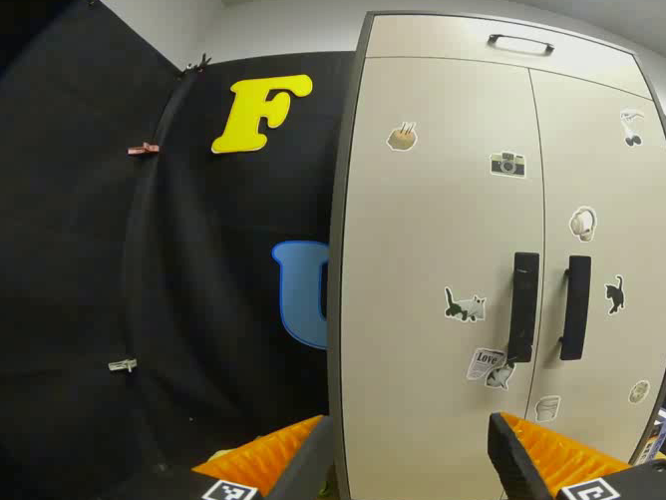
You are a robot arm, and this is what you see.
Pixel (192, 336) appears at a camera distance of 34 in.
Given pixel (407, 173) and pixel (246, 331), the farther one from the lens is pixel (246, 331).
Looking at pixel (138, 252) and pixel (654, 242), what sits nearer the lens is pixel (654, 242).
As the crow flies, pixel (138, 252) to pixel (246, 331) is 17 in.
